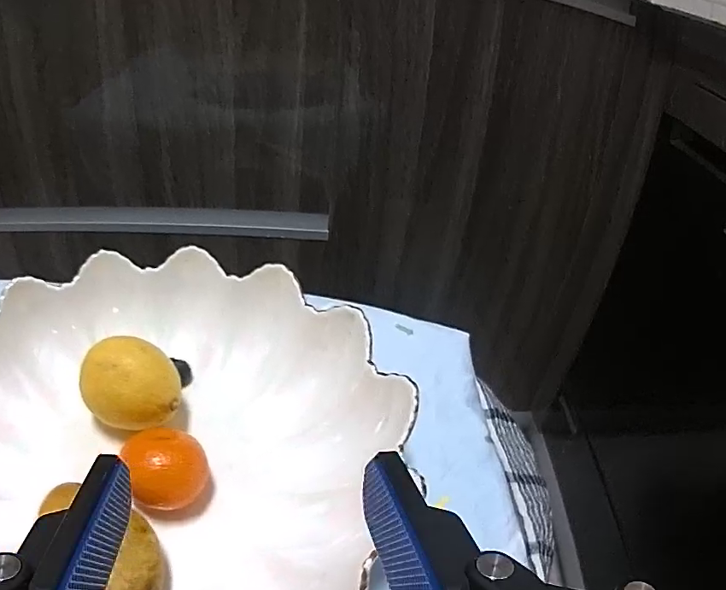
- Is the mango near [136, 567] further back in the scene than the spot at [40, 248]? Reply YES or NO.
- NO
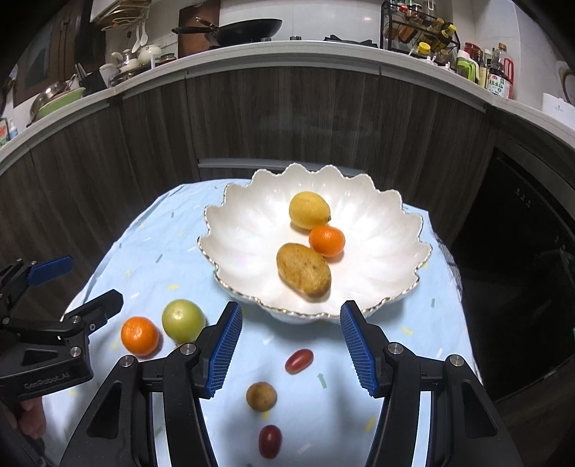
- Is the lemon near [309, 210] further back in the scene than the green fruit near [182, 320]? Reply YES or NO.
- YES
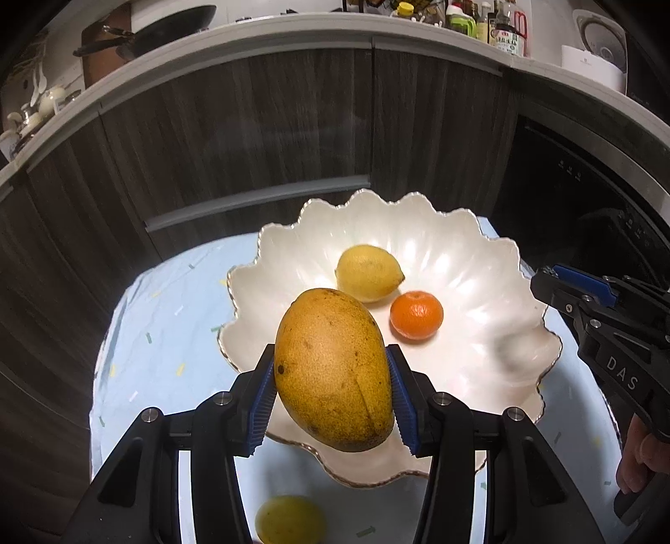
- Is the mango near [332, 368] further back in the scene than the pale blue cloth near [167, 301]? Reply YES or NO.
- NO
